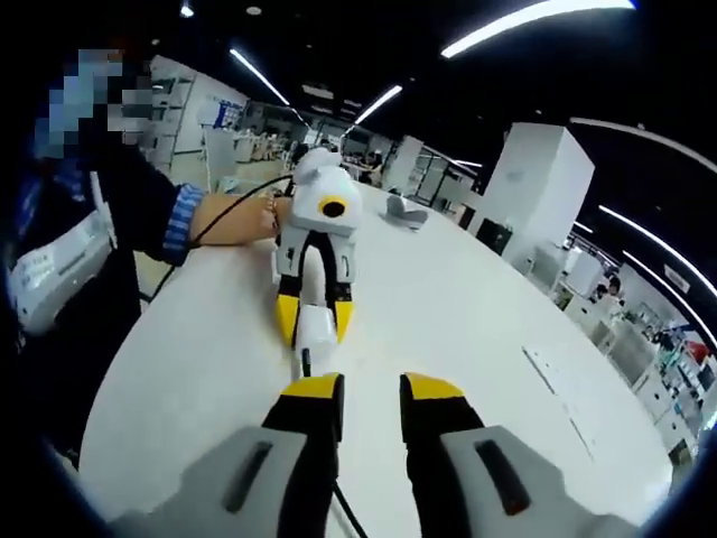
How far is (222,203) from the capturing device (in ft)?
1.000

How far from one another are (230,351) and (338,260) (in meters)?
0.153

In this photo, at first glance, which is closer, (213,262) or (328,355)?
(328,355)

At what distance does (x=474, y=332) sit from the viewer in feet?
1.241

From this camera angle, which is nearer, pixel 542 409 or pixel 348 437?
pixel 348 437

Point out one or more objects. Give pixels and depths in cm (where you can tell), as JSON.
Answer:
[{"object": "adapter", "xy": [316, 330], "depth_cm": 21.5}, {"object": "cable", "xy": [305, 361]}]

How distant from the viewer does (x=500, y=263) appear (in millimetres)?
1050

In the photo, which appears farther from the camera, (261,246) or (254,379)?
(261,246)

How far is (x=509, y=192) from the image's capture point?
2693mm

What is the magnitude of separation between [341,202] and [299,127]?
21.089ft

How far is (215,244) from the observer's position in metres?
0.319

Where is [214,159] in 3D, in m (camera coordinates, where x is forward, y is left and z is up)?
(0.983, 0.864, 0.622)

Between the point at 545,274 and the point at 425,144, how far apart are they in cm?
543.6

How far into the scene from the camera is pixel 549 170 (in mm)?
2060

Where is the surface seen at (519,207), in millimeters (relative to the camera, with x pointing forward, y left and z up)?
(2499, -1879, 819)

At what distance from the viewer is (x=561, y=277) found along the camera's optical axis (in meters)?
1.838

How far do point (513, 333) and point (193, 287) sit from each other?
0.571m

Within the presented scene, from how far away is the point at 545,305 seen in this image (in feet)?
2.418
